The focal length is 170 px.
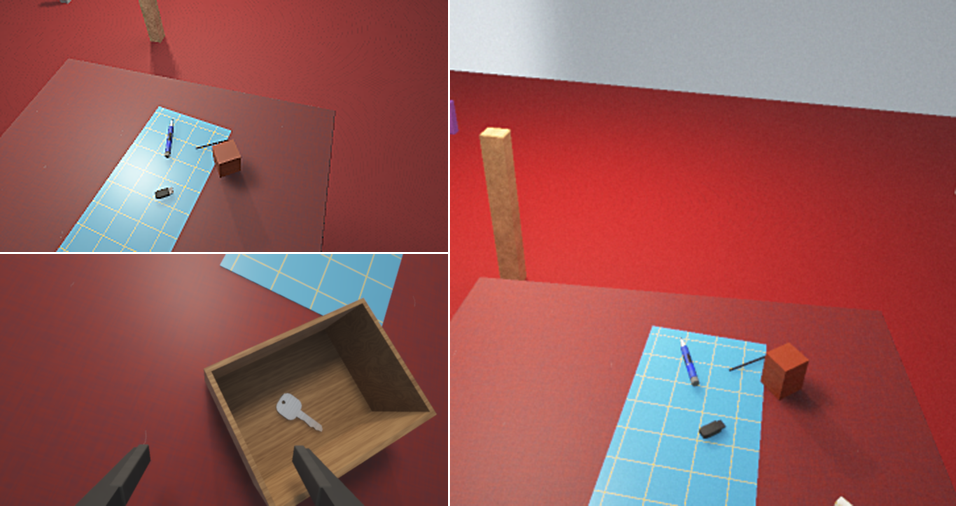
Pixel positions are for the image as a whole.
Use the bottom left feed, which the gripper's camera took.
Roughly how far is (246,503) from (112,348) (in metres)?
0.199

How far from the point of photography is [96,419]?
16.1 cm

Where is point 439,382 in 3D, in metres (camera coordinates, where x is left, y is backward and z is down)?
(-0.256, -0.205, 0.003)

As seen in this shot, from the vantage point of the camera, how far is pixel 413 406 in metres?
0.147

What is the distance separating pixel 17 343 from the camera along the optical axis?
0.544ft

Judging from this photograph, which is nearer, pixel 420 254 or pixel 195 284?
pixel 195 284

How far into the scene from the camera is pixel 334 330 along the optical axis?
0.611ft

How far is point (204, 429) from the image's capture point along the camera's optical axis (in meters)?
0.169

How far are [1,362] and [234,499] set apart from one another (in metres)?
0.253

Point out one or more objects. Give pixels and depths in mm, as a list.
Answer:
- key [295,411]: 175 mm
- bin [329,389]: 186 mm

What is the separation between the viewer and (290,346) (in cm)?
19.0

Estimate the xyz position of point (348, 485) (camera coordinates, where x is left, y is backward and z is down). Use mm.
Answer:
(-126, -174, 106)

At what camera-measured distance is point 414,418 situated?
14.0 centimetres

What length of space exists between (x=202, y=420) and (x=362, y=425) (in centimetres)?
15.7

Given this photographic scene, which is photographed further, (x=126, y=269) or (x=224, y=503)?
(x=126, y=269)

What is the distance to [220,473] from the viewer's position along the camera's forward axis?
0.164m

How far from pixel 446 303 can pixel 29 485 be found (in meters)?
0.502
